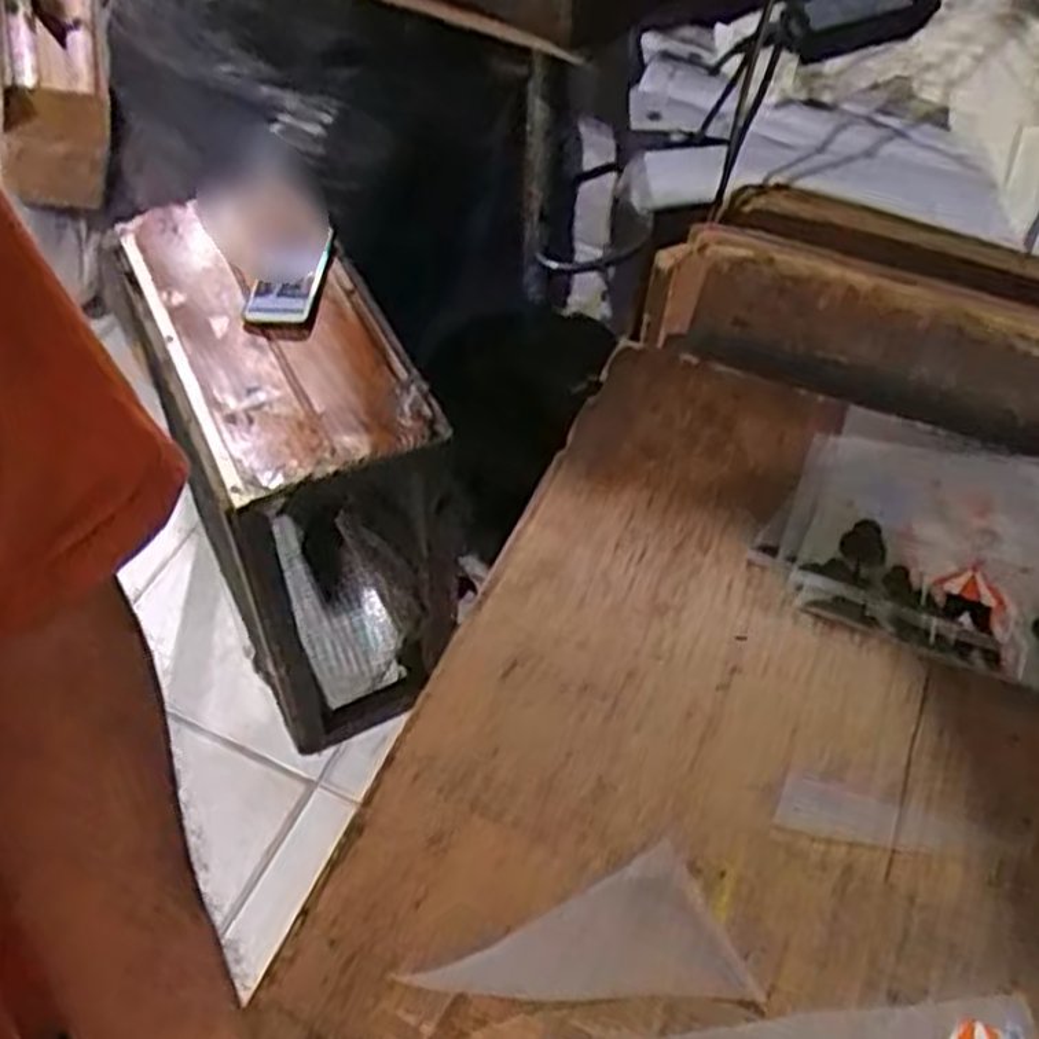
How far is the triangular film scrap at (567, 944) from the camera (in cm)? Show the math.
Edge pixels: (399, 979), (758, 984)
Actual size ~ 19.1 cm
Size in the image = sqrt((758 - 399)**2 + (984 - 979)**2) = 359 px
Focal length ~ 1030 px
Distance = focal length * actual size / size in the image = 1030 * 19.1 / 359 = 54.8 cm
